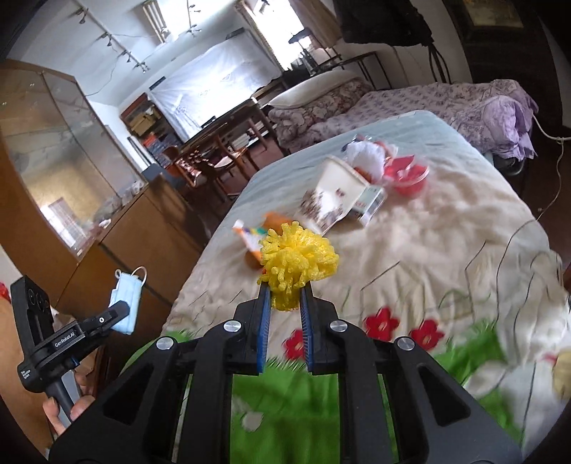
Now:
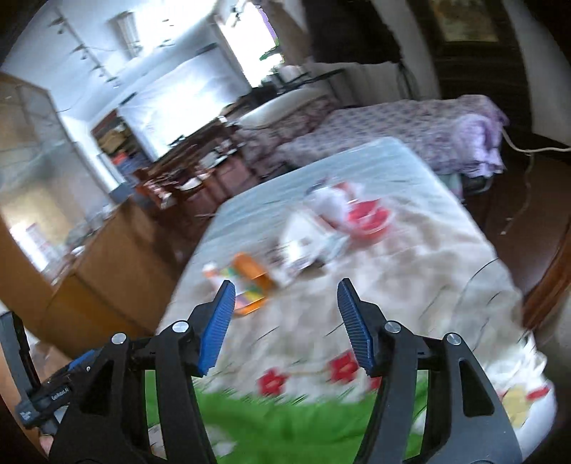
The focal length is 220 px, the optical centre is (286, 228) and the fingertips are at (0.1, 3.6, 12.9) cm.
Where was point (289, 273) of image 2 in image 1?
[324, 223]
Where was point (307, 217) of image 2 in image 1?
[343, 168]
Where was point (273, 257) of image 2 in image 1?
[307, 207]
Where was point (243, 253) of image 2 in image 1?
[274, 212]
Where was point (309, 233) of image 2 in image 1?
[345, 184]
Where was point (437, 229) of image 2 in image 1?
[475, 187]
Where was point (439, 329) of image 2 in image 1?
[484, 283]
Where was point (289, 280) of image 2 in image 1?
[323, 231]
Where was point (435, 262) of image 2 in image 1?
[475, 217]
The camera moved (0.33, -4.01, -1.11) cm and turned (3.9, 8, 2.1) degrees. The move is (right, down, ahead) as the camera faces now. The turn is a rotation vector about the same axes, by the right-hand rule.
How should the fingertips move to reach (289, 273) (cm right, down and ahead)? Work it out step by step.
Match in image 1: (324, 223)
Lens distortion: small
Without the rotation = (324, 223) rotated by (-3.9, -8, -2.1) degrees = (293, 237)
Disparity in y = 237 − 273 = -36 px
Pixels from centre = 237 − 228 = 9 px
Depth = (focal length × move down − pixels from centre × move ahead) / disparity = (220 × (-4.01) − 9 × (-1.11)) / (-36) = (-882.2 − (-9.99)) / (-36) = -872.21 / (-36) = 24.2 cm
Right of the camera = (x − centre x) × depth / focal length = (289 − 286) × 24.2 / 220 = 0.3 cm
Down from the camera = (y − centre y) × depth / focal length = (273 − 228) × 24.2 / 220 = 5.0 cm
Offset = (right, down, depth) − fingertips = (0.3, 5.0, 24.2) − (0.1, 3.6, 12.9) = (0.2, 1.4, 11.3) cm
Between the fingers? no
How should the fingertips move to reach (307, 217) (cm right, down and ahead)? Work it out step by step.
Match in image 1: (343, 168)
Lens distortion: too large to triangulate
Estimated depth ≈ 25.5 cm
Right of the camera = (x − centre x) × depth / focal length = (307 − 286) × 25.5 / 220 = 2.4 cm
Down from the camera = (y − centre y) × depth / focal length = (217 − 228) × 25.5 / 220 = -1.3 cm
Offset = (right, down, depth) − fingertips = (2.4, -1.3, 25.5) − (0.1, 3.6, 12.9) = (2.3, -4.9, 12.6) cm
Between the fingers? no
